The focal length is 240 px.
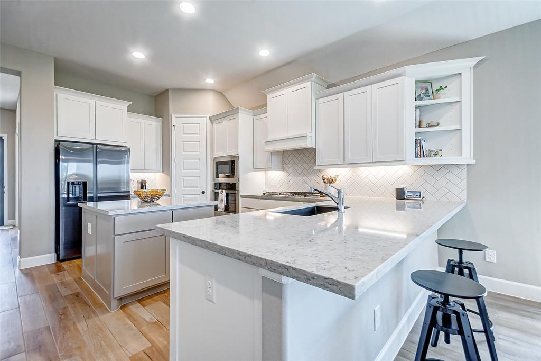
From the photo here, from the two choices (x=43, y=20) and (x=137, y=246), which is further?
(x=43, y=20)

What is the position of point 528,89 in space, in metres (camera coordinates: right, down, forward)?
(2.50, -0.88, 2.38)

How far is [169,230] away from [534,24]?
3.65 m

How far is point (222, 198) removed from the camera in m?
4.34

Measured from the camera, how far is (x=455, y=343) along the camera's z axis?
1.72m

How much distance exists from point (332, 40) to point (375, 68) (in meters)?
0.73

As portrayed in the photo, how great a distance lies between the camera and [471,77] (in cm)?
264

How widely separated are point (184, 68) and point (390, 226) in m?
3.96

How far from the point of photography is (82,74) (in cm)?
413

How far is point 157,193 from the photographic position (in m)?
2.67

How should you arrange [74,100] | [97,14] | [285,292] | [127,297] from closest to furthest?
[285,292]
[127,297]
[97,14]
[74,100]

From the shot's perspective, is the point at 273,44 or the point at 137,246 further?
the point at 273,44

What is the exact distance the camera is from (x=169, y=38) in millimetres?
3148

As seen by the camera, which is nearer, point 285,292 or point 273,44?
point 285,292

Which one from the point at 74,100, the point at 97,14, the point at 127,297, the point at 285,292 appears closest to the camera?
the point at 285,292

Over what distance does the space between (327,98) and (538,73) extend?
207cm

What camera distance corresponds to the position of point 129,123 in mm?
4613

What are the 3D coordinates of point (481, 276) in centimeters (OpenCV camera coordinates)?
(225, 102, 262)

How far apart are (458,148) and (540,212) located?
0.90 metres

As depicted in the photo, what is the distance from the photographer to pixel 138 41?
319cm

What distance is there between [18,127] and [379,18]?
4.97 m

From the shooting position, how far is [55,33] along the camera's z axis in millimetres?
2973

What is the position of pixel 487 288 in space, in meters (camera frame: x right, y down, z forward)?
(2.26, 1.12, 2.55)
